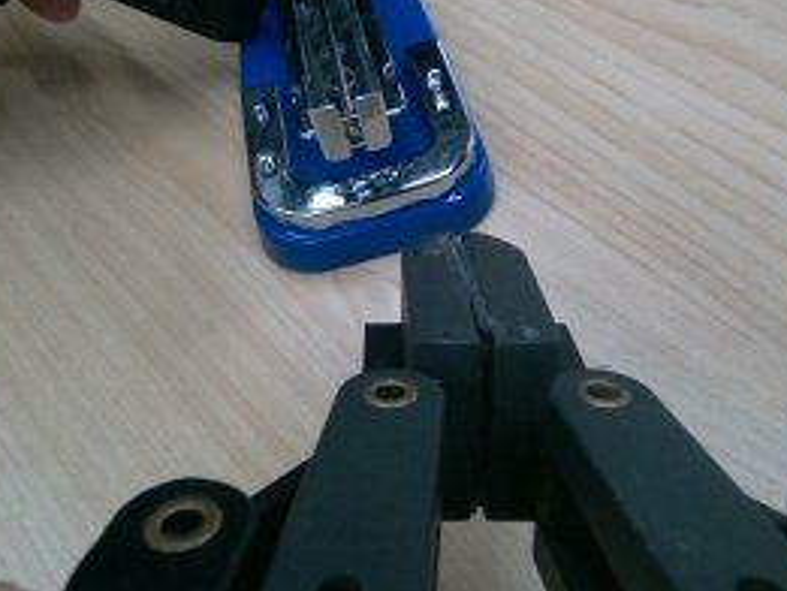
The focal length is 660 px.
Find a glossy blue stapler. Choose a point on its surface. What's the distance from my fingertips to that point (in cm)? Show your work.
Where the fingertips would meet: pixel (457, 294), depth ≈ 11.2 cm
Glossy blue stapler: pixel (366, 146), depth ≈ 13.8 cm
Forward = object depth - fingertip depth = 13.8 - 11.2 = 2.6 cm
Right of the fingertips ≈ -1.7 cm
Down from the fingertips ≈ -2.9 cm
Total distance = √(forward² + right² + down²) = √(2.6² + (-1.7)² + (-2.9)²) = 4.2 cm
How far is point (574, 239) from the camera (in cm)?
15.2
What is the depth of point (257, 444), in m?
0.135
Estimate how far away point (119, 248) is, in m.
0.167
